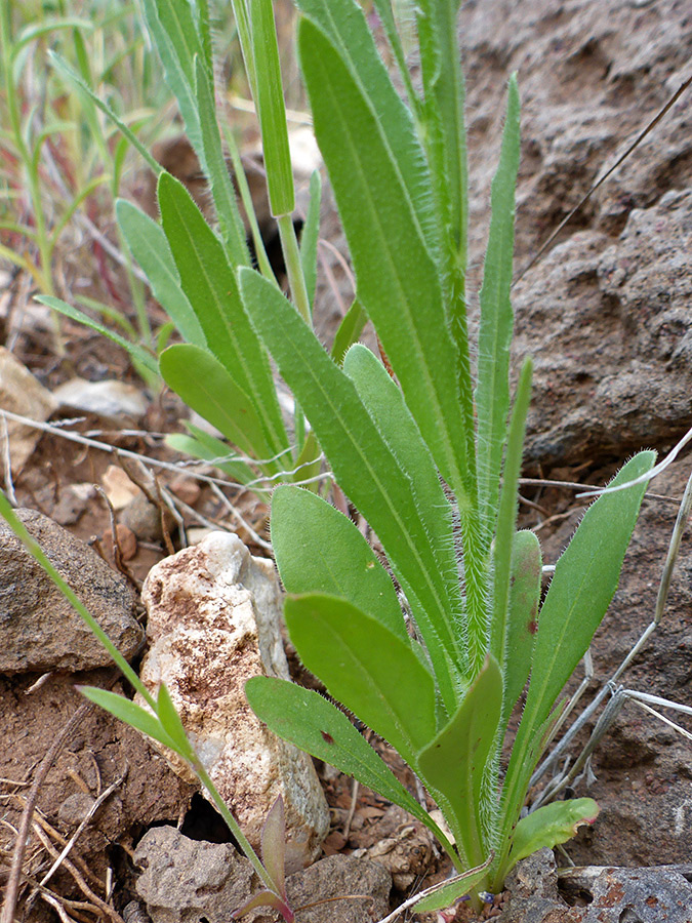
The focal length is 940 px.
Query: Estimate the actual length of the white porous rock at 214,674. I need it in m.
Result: Approximately 0.064 m
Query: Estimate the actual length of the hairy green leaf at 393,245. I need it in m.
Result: Approximately 0.075 m
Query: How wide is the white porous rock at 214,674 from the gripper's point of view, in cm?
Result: Approximately 2.6 cm
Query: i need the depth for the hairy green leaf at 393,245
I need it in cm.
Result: Approximately 13.7 cm
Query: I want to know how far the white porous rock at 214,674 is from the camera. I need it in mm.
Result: Approximately 179 mm
